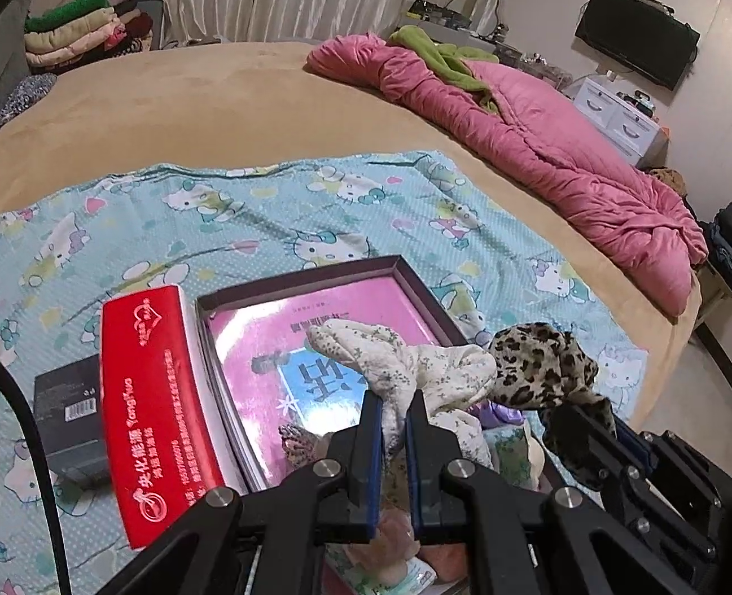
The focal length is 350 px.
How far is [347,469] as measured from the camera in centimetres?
7.9

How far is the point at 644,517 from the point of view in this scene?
0.250 ft

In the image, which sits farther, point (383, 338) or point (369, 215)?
point (369, 215)

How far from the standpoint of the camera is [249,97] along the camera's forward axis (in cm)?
72.0

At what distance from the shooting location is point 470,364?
14.4 cm

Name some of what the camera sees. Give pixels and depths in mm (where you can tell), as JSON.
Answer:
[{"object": "small black box", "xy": [69, 414]}, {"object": "cream floral cloth", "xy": [399, 357], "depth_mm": 125}, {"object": "light-blue cartoon sheet", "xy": [230, 216], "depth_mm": 423}, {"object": "shallow dark box", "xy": [337, 270], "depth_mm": 359}, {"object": "pink quilt", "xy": [540, 143], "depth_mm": 698}, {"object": "red tissue pack", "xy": [157, 414], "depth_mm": 168}]

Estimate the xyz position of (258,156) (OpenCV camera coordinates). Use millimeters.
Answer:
(-183, -237, 532)

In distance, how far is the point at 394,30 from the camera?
244.7 cm

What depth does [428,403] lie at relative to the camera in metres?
0.129

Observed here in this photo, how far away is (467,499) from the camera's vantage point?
66mm

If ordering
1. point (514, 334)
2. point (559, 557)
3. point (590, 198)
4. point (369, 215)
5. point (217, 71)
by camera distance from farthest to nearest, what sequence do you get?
point (217, 71)
point (590, 198)
point (369, 215)
point (514, 334)
point (559, 557)

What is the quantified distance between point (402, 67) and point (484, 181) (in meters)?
0.460

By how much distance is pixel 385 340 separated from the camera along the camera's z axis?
13.0 cm

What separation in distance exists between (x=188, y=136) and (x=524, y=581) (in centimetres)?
70.7

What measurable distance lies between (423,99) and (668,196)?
85.3 centimetres

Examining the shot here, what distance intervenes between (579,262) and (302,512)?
0.638 meters

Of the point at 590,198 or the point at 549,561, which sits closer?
the point at 549,561

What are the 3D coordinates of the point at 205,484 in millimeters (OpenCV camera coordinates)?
(-87, 96, 150)
